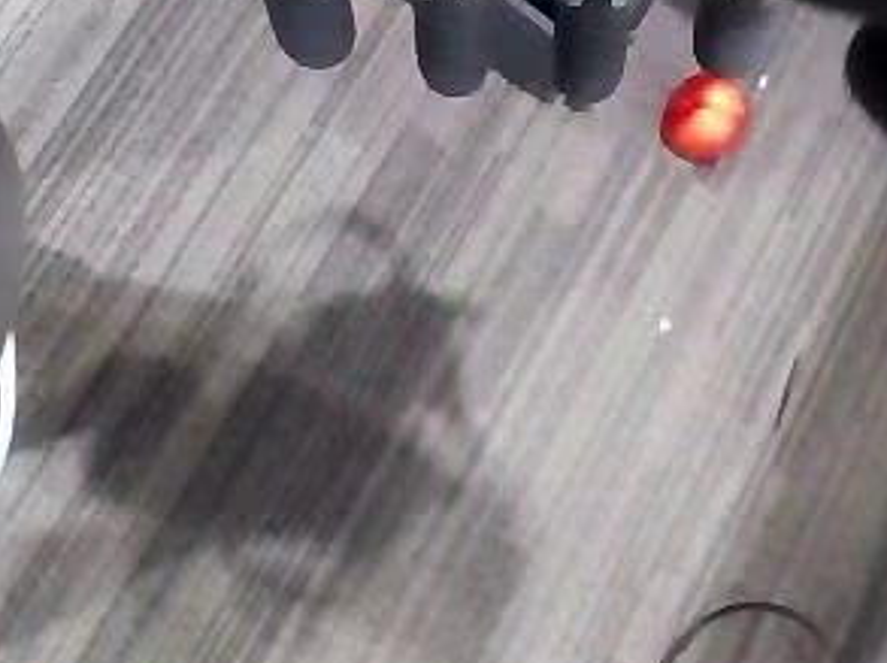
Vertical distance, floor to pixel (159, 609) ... 0.0 centimetres
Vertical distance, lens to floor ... 61.1 centimetres
